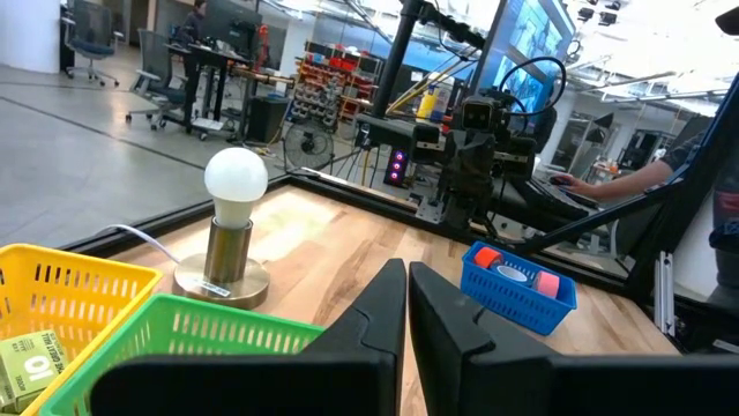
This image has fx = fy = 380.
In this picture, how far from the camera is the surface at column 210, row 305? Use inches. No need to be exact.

12 in.

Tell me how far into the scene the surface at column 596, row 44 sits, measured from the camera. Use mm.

3809 mm.

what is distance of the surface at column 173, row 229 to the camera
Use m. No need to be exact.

0.52 m.

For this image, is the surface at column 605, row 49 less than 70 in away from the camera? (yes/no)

No.

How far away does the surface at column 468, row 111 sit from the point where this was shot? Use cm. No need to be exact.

58 cm.

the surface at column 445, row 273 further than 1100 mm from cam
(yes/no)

No.

